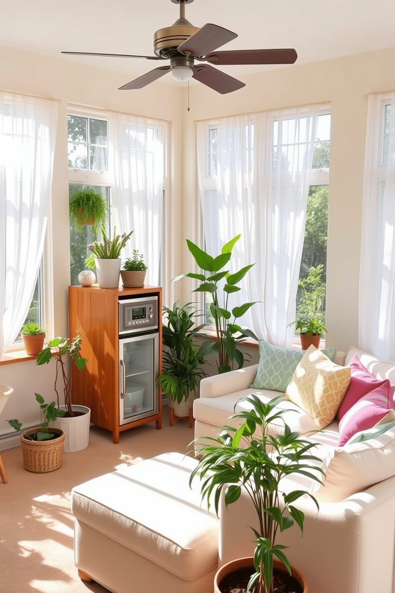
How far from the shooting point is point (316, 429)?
3.64m

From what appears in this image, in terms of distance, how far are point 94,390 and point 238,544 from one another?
8.57 feet

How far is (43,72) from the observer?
4.54 m

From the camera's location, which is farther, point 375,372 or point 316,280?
point 316,280

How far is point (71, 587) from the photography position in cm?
280

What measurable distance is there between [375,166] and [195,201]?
1.86 meters

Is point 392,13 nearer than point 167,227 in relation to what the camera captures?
Yes

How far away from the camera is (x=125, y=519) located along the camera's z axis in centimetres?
256

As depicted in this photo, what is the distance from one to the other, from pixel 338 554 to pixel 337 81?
11.6 feet

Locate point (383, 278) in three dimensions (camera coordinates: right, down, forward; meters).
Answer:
(1.33, -0.13, 4.27)

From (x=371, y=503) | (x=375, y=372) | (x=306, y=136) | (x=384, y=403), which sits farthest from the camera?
(x=306, y=136)

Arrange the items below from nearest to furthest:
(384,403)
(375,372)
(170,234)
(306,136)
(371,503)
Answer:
(371,503), (384,403), (375,372), (306,136), (170,234)

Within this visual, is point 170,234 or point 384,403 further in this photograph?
point 170,234

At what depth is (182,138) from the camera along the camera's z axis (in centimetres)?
565

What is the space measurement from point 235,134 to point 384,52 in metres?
1.38

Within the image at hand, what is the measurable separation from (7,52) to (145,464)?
3.11 metres

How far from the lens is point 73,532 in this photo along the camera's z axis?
3305mm

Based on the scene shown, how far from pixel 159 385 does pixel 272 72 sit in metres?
2.72

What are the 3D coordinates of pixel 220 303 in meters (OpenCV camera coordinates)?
(0.21, 0.06, 5.31)

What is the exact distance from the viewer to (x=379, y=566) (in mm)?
2271

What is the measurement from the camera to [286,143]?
189 inches

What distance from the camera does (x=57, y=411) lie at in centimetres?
443

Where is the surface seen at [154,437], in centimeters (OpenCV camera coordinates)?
(-35, 113, 479)
